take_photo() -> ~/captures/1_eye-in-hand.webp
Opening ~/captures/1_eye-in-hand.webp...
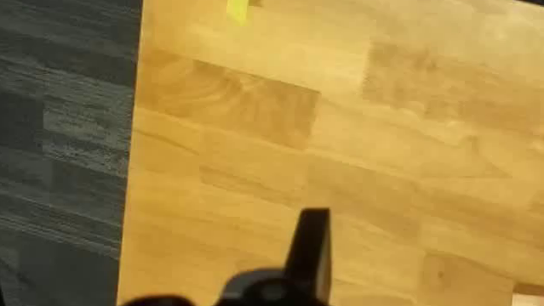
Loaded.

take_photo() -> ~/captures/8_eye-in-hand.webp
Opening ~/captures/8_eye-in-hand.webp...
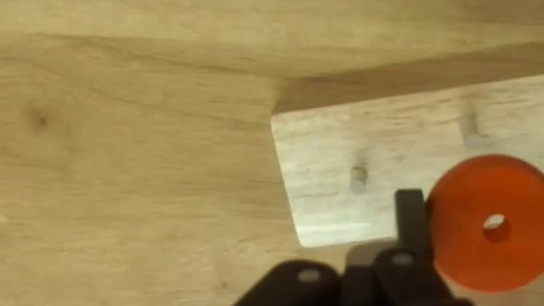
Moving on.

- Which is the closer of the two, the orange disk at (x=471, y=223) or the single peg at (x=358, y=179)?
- The orange disk.
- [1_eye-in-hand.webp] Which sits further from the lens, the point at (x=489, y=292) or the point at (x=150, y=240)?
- The point at (x=150, y=240).
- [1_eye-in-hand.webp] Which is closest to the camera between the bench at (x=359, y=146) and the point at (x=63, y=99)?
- The bench at (x=359, y=146).
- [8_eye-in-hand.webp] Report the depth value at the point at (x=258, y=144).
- Approximately 0.235 metres.
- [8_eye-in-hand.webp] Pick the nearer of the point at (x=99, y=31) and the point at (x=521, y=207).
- The point at (x=521, y=207).
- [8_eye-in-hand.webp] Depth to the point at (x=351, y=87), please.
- Approximately 0.220 metres.
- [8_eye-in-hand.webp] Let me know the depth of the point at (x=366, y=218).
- Approximately 0.228 metres.
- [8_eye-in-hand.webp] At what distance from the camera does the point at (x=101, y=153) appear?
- Approximately 0.247 metres.
